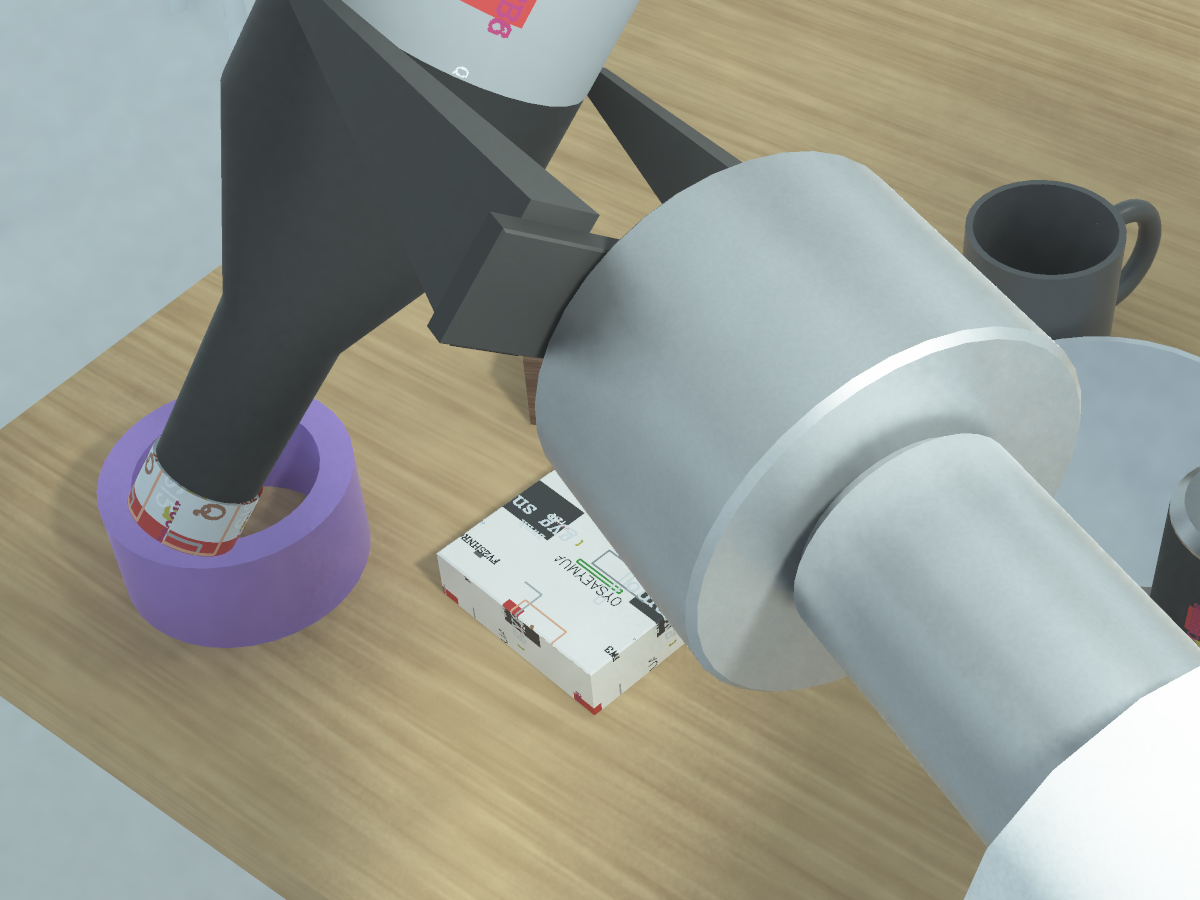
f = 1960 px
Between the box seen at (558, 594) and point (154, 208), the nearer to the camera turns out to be the box seen at (558, 594).
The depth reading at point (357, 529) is 0.795 meters.
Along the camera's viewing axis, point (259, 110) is 0.428 meters out.
